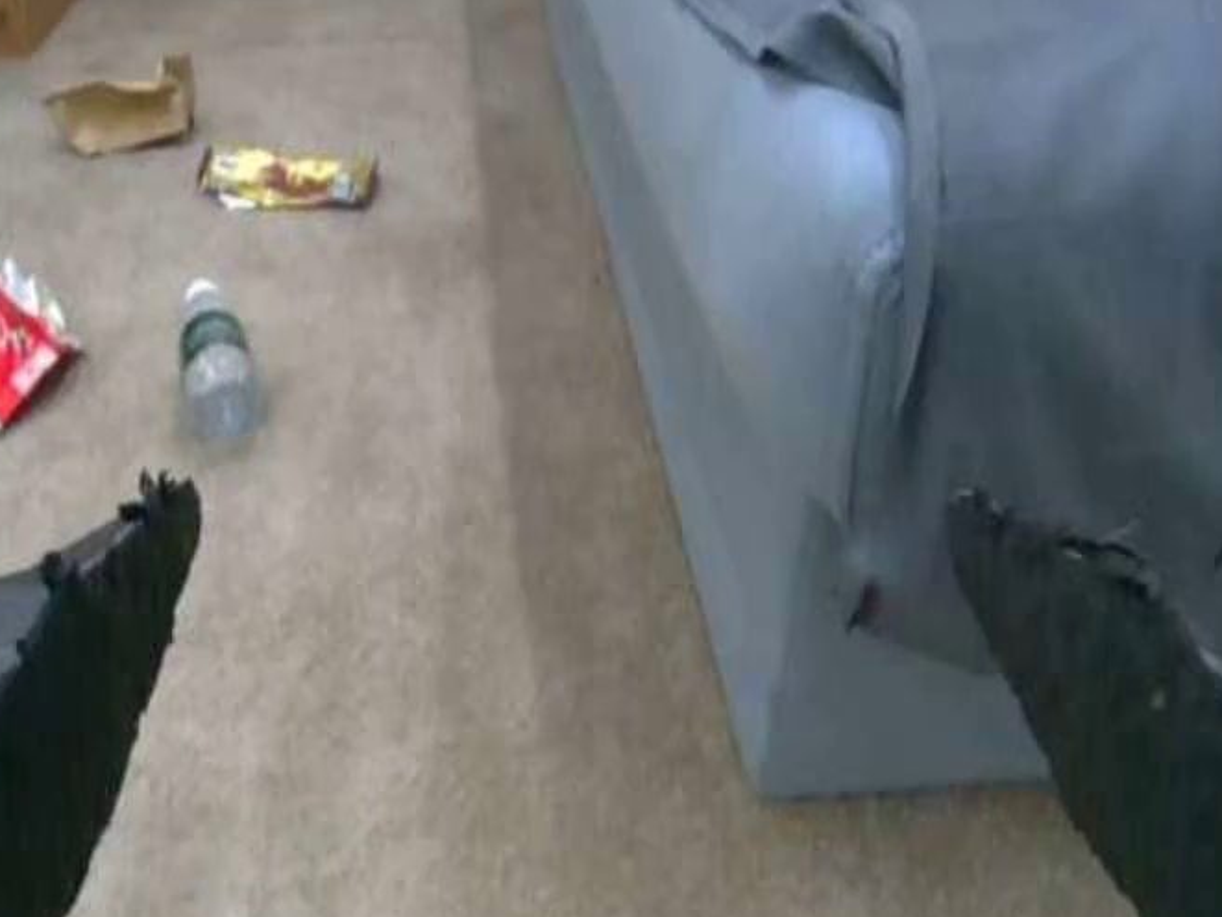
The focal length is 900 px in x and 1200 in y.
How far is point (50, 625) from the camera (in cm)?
8.4
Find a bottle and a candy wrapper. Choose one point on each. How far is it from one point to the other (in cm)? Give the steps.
Bottle: at (219, 374), depth ≈ 70.2 cm
Candy wrapper: at (248, 180), depth ≈ 102.9 cm
Offset across the image ≈ 21.7 cm
Depth offset = 102.9 - 70.2 = 32.7 cm
Straight-line distance = √(offset across the image² + depth offset²) = √(21.7² + 32.7²) = 39.2 cm
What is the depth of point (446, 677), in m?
0.58
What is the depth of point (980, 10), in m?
0.36
